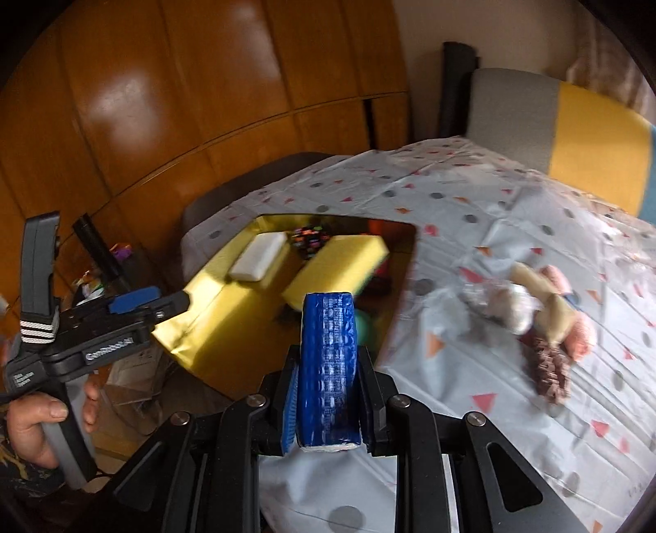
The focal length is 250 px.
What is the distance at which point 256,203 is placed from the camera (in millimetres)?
580

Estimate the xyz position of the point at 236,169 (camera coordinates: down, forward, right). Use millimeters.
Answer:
(-450, 852, -343)

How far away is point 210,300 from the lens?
35.8 cm

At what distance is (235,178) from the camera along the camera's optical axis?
82.3cm

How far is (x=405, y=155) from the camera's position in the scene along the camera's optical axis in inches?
26.72

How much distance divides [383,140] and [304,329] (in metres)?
1.314

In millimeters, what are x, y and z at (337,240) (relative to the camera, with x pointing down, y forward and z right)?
(-53, 288, 13)

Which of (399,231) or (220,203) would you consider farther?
(220,203)

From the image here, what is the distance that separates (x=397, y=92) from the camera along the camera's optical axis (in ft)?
3.384

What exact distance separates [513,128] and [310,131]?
824 millimetres

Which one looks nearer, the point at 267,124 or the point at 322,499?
the point at 322,499

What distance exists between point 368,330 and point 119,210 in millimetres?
927

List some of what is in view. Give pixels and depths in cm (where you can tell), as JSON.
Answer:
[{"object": "tray", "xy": [197, 323], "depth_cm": 33.1}, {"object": "blue tissue pack", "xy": [328, 364], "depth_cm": 10.0}, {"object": "plush toy", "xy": [550, 303]}]

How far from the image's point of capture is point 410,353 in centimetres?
24.1

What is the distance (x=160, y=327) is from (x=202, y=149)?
74.4cm

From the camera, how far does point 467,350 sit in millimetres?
227

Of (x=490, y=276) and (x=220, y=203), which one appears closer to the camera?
(x=490, y=276)

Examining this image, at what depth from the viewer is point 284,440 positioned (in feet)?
0.219
